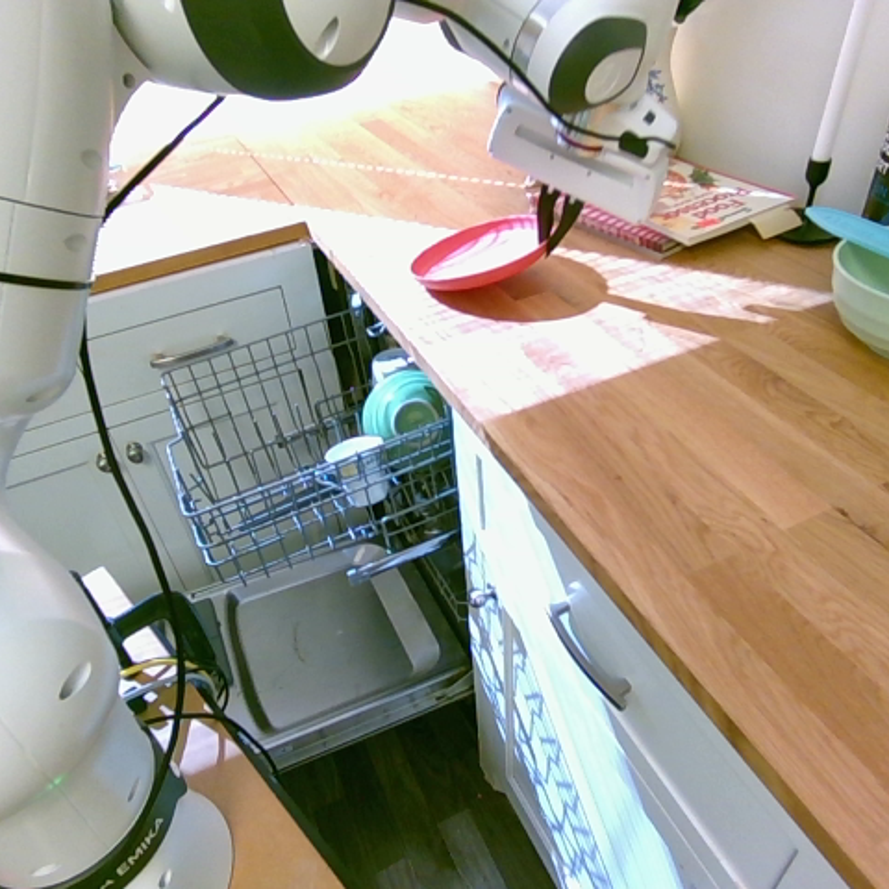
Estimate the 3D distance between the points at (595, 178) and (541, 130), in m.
0.077
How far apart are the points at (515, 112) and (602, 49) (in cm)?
19.4
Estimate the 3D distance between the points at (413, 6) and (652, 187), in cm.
39.5
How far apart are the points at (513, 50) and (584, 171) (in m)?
0.193
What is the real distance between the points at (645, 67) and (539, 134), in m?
0.130
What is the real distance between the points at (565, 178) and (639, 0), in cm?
20.7
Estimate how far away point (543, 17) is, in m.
0.594
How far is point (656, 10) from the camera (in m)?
0.632
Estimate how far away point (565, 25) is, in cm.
58.6
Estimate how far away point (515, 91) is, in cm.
77.3
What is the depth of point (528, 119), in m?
0.775
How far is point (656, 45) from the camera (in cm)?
66.7
